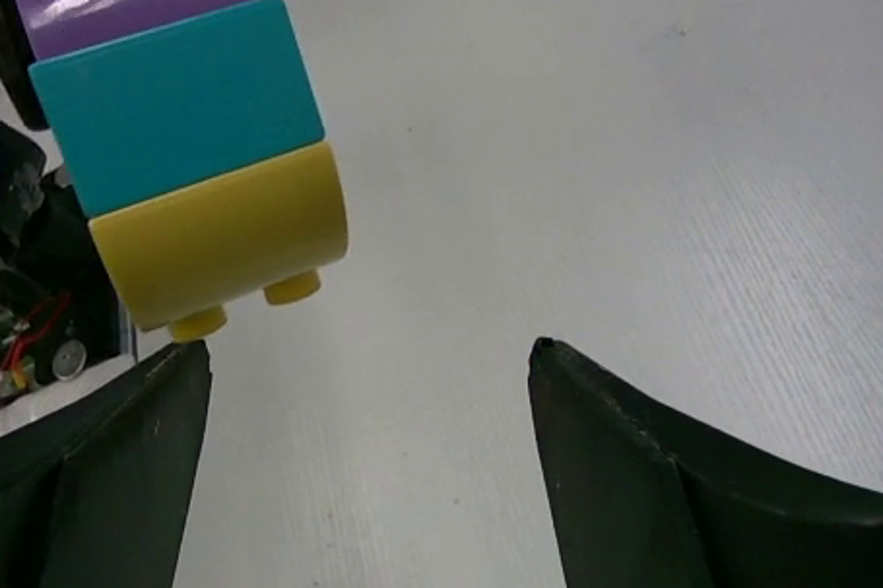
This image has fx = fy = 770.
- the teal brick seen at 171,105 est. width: 1.9 cm.
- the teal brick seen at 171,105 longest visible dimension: 3.1 cm.
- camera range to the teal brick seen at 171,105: 9.3 cm.
